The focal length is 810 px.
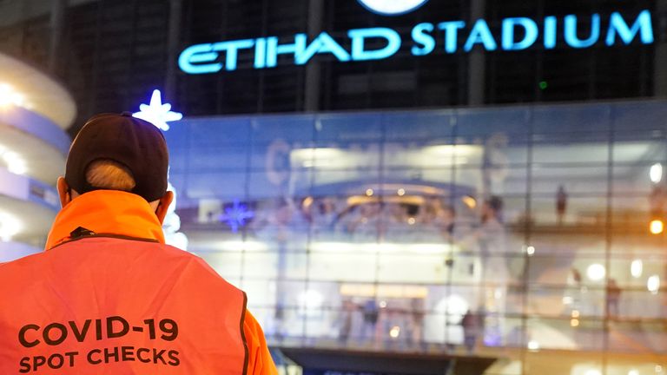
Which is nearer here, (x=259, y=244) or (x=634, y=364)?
(x=634, y=364)

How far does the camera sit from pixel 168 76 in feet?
92.8

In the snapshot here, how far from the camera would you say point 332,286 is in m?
25.9

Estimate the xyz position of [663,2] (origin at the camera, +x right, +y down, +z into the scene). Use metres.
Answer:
(9.84, -5.52, 24.06)

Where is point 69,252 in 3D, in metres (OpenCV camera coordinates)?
(-0.32, 0.08, 0.98)

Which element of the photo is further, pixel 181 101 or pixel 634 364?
pixel 181 101

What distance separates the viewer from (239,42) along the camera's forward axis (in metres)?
27.2

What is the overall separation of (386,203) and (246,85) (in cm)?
652

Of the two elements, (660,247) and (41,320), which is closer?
(41,320)

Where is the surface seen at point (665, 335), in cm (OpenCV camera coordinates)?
(915, 408, 2225)

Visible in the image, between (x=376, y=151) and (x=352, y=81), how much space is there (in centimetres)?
252

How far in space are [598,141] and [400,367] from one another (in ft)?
29.9

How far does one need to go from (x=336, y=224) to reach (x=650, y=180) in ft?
31.8

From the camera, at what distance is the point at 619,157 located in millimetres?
24688

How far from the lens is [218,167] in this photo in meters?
28.1

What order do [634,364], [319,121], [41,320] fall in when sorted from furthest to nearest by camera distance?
[319,121] → [634,364] → [41,320]

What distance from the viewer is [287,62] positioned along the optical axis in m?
27.3

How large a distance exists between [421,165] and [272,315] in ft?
22.5

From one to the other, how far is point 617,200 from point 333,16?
1098 centimetres

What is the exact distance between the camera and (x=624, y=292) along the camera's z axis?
76.6ft

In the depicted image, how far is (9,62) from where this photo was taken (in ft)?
78.3

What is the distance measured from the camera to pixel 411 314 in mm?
24828

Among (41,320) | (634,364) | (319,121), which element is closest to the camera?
(41,320)
